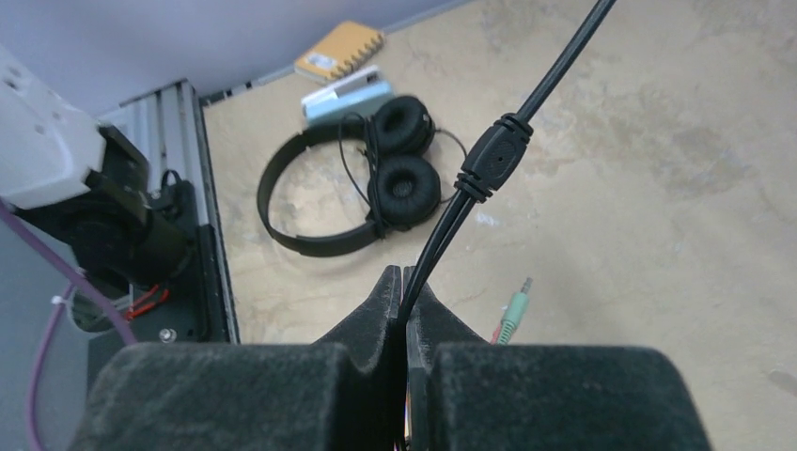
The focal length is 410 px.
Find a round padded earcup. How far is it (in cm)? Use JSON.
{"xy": [408, 178], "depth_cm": 38.3}
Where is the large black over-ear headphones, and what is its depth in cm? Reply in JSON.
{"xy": [397, 133], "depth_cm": 38.9}
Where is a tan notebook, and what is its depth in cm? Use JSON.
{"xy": [347, 47], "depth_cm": 53.6}
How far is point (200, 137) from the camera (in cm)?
52.5
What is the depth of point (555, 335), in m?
0.32
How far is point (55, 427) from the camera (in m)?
0.35
